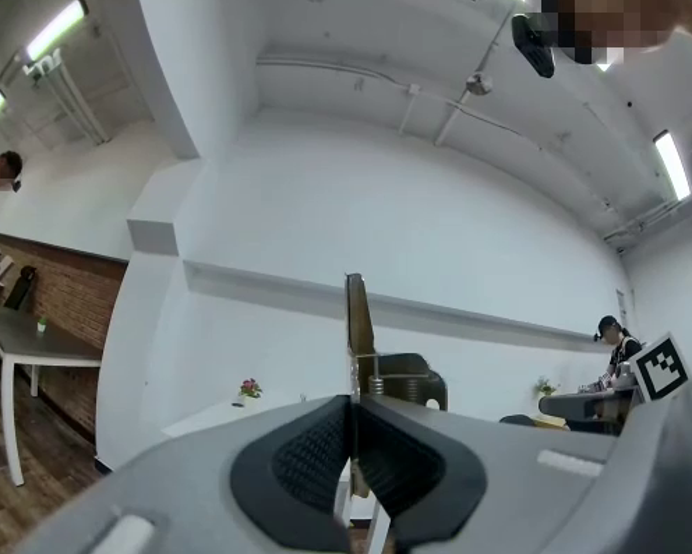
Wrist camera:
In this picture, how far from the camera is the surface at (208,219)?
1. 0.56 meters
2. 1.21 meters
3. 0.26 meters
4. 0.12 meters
2
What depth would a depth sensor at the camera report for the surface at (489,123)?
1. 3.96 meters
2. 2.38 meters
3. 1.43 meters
3
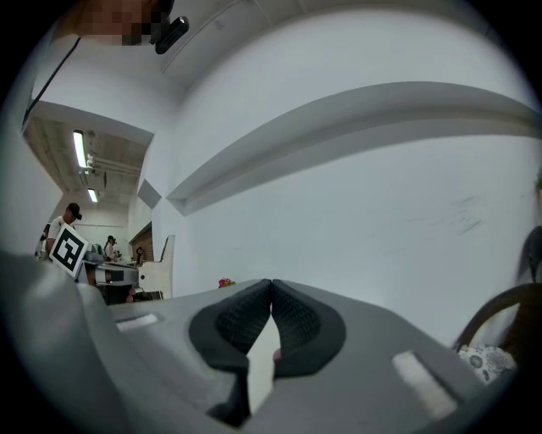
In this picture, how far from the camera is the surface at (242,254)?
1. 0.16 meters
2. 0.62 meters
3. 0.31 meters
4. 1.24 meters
2
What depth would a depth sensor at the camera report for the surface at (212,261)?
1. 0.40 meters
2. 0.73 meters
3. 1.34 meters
2
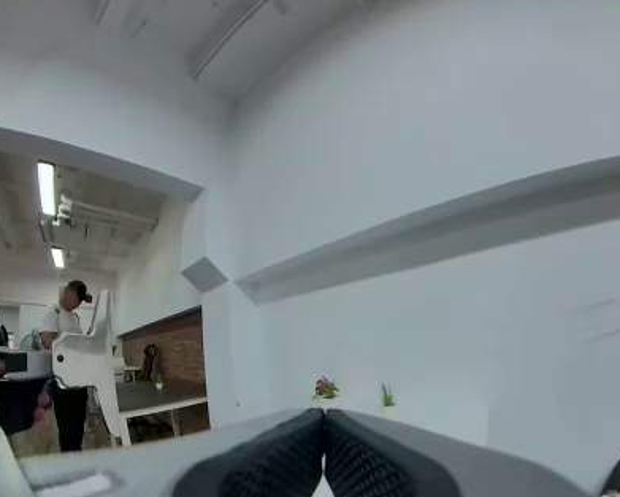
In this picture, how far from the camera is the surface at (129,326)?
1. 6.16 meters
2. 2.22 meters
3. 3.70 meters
3
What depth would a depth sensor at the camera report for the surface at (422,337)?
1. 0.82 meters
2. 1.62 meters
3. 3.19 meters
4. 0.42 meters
1
